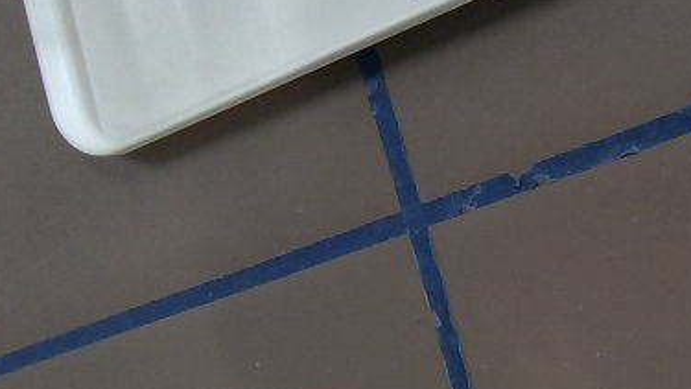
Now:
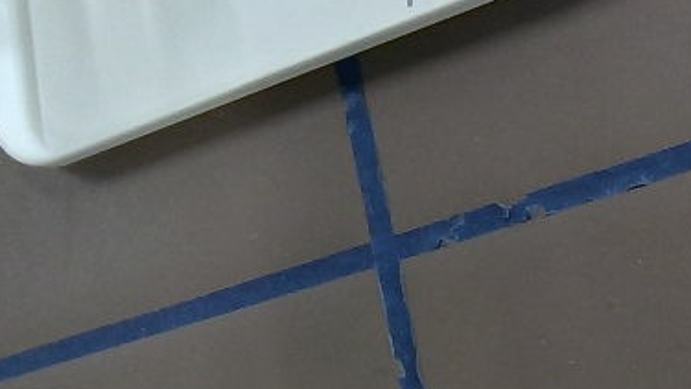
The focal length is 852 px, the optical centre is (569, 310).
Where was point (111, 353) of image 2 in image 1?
[185, 315]
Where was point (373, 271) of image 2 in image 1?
[405, 237]
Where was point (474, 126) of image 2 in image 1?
[483, 105]
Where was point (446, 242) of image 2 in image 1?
[467, 209]
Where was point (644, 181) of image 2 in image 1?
[633, 149]
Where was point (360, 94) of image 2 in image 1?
[380, 80]
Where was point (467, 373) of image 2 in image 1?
[492, 320]
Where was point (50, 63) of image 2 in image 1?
[98, 59]
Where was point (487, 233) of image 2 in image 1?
[501, 200]
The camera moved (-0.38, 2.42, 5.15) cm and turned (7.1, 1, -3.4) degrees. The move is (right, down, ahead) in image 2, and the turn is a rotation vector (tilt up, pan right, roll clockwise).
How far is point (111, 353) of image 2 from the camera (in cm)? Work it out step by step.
Match in image 1: (185, 315)
Lens distortion: small
With the camera's turn undone = (185, 315) rotated by (-7.1, -1, 3.4) degrees = (161, 398)
Parallax in x = 161 − 111 = 50 px
Pixels from centre = 161 − 569 = -408 px
Depth = (focal length × move right − pixels from centre × move ahead) / parallax = (852 × (-0.38) − (-408) × 5.15) / 50 = (-323.76 − (-2101.2)) / 50 = 1777.44 / 50 = 35.5 cm
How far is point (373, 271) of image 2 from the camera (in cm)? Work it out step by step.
Match in image 1: (405, 237)
Lens distortion: small
With the camera's turn undone = (405, 237) rotated by (-7.1, -1, 3.4) degrees = (392, 333)
Parallax in y = 333 − 271 = 62 px
Pixels from centre = 333 − 310 = 23 px
Depth = (focal length × move down − pixels from centre × move ahead) / parallax = (852 × 2.42 − 23 × 5.15) / 62 = (2061.84 − 118.45) / 62 = 1943.39 / 62 = 31.3 cm
